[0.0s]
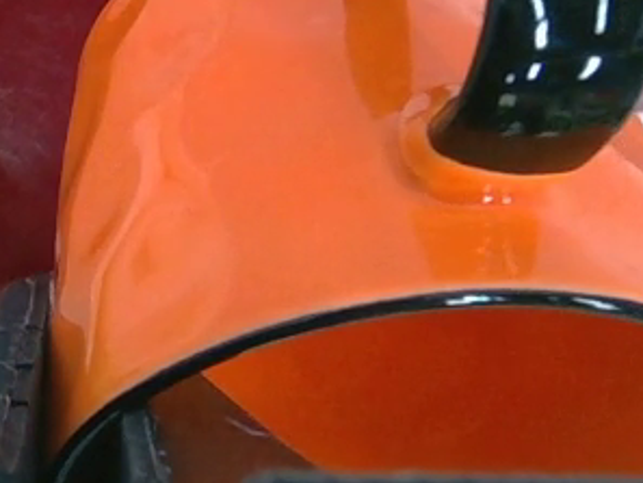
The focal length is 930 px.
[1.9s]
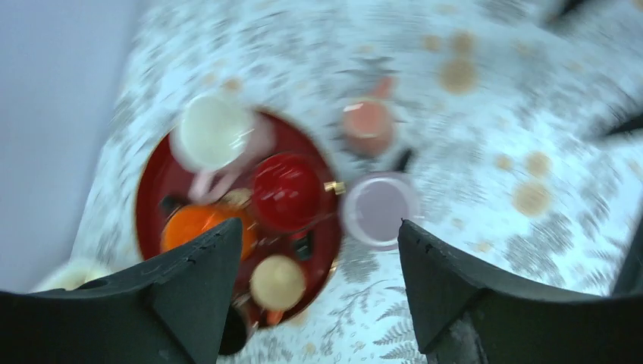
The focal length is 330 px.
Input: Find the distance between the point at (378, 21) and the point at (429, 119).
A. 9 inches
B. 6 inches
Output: B. 6 inches
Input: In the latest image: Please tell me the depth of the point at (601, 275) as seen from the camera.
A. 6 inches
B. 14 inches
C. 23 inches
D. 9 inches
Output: B. 14 inches
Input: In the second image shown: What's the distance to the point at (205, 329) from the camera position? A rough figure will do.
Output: 4 inches
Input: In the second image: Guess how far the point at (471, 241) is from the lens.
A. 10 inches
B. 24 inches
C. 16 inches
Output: C. 16 inches
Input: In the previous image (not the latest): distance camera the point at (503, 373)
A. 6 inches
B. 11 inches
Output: A. 6 inches
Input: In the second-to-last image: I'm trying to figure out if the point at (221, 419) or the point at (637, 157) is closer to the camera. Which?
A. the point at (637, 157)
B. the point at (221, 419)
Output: B. the point at (221, 419)
